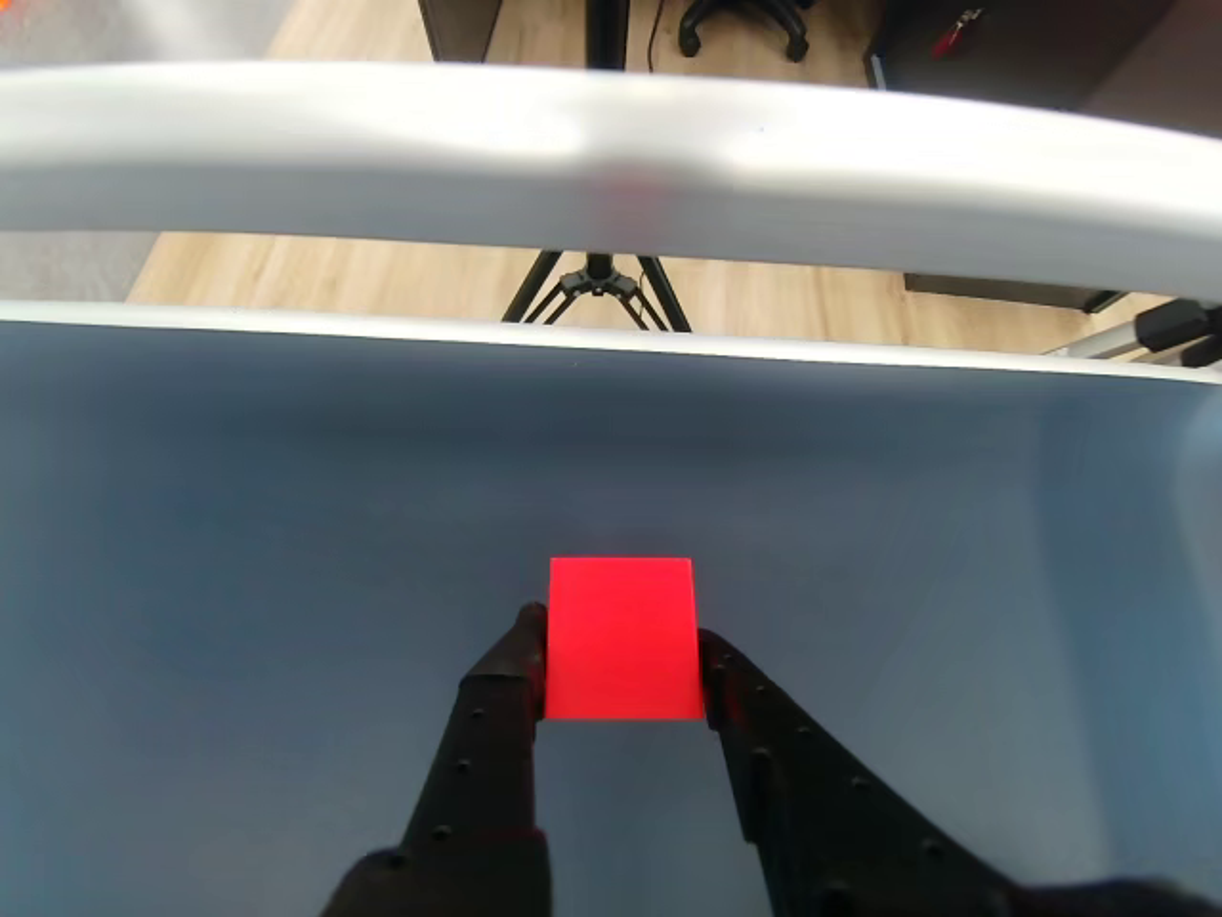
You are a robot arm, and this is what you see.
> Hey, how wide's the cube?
The cube is approximately 1.5 in in width.
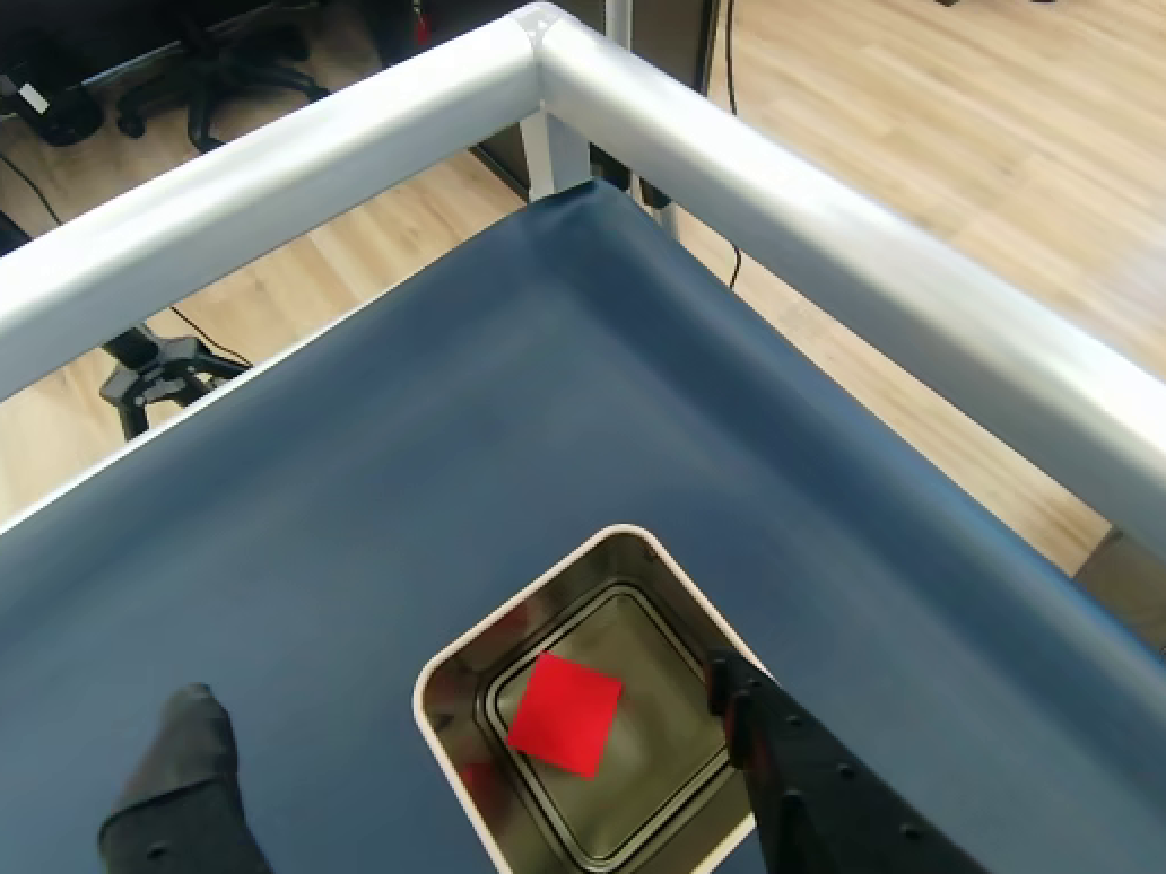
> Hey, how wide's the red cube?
The red cube is approximately 1.2 in in width.
